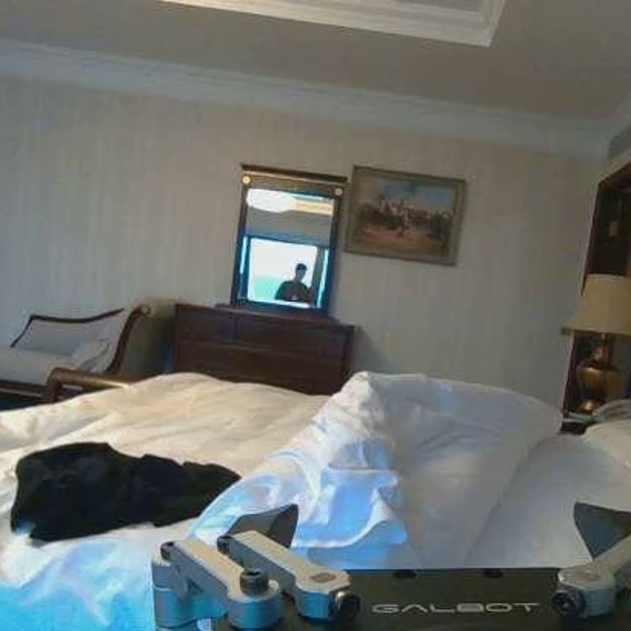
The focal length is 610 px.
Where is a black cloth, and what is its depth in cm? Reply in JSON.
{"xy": [79, 488], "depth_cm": 89.5}
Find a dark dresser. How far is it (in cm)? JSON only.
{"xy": [239, 345], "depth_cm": 392.8}
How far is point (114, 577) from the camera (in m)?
0.791
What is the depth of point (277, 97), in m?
4.240
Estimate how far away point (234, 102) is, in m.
4.241
